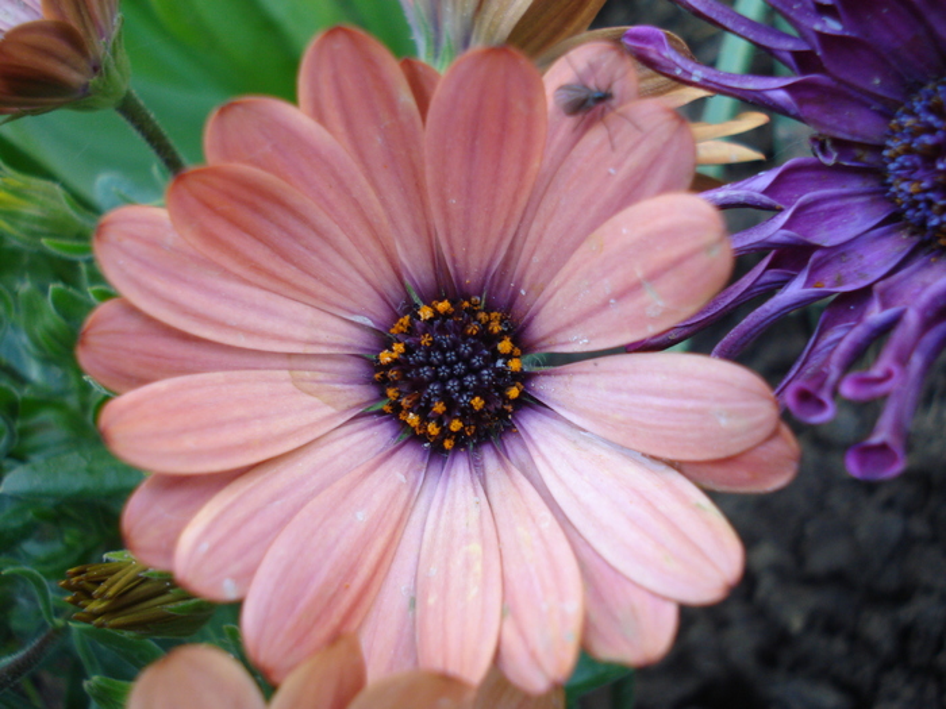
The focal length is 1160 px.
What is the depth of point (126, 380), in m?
0.100
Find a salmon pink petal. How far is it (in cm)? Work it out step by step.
Position in the image: (211, 291)
Endpoints: (95, 239), (376, 350)
Apparent size = √((376 - 95)² + (350 - 239)²) = 302 px
Real size ≈ 2.7 cm
Depth = focal length · real size / apparent size = 1160 · 2.7 / 302 = 10.4 cm
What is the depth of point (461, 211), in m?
0.108
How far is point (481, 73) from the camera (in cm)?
9.5
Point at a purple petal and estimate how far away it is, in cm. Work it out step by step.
Position in the image: (729, 299)
Endpoints: (629, 351), (803, 258)
Apparent size = √((803 - 629)² + (351 - 258)²) = 197 px
Real size ≈ 1.8 cm
Depth = focal length · real size / apparent size = 1160 · 1.8 / 197 = 10.6 cm
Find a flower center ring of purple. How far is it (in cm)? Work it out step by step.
Position in the image: (452, 372)
Endpoints: (431, 301), (473, 444)
Apparent size = √((473 - 431)² + (444 - 301)²) = 149 px
Real size ≈ 1.5 cm
Depth = focal length · real size / apparent size = 1160 · 1.5 / 149 = 11.7 cm
